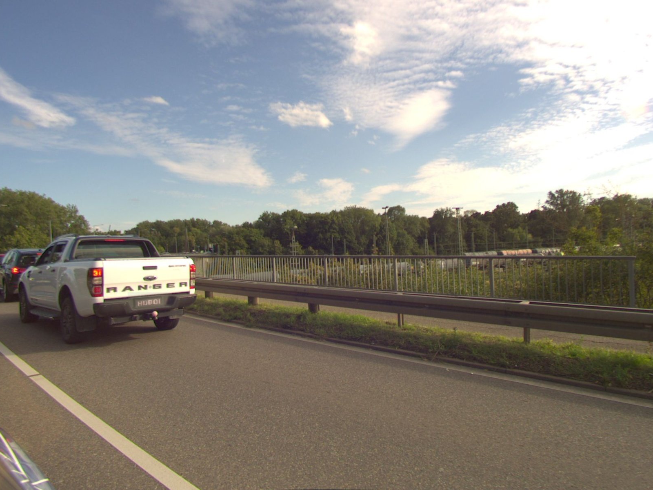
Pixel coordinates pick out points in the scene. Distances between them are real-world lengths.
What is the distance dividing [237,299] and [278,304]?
103cm

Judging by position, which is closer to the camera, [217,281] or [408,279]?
[217,281]

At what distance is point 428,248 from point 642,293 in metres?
41.3

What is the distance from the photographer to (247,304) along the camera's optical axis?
957 centimetres

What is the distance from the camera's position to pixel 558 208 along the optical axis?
1237cm

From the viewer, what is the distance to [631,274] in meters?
7.12

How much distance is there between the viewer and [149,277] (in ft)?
21.8

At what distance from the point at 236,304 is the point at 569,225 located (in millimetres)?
9559

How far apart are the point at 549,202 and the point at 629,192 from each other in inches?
81.1

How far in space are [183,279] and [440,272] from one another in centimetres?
591

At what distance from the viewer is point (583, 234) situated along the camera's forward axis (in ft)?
38.0

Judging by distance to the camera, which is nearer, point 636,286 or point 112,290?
point 112,290

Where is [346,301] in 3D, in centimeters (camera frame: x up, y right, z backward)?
(-95, 35, -708)

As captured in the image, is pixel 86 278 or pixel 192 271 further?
pixel 192 271

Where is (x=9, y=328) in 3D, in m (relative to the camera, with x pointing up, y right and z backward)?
(-1.61, -6.29, -8.12)

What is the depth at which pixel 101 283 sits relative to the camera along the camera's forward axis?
6047 millimetres

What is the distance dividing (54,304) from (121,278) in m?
1.88

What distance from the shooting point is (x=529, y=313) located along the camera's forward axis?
5.20 metres

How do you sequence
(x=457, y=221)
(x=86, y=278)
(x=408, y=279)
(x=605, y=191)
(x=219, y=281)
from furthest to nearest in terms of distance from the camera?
(x=457, y=221) → (x=605, y=191) → (x=408, y=279) → (x=219, y=281) → (x=86, y=278)

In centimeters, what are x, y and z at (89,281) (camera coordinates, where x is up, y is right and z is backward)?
(-54, -352, -609)

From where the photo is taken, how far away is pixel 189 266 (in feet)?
23.3

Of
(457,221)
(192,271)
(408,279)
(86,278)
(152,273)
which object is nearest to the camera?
(86,278)

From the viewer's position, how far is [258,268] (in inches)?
543
